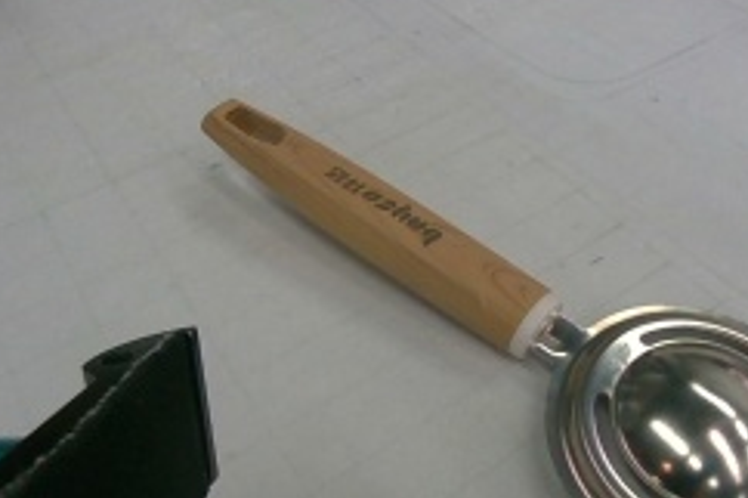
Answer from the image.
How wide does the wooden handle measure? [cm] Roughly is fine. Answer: about 2 cm
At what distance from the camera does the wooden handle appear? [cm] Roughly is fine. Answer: about 18 cm
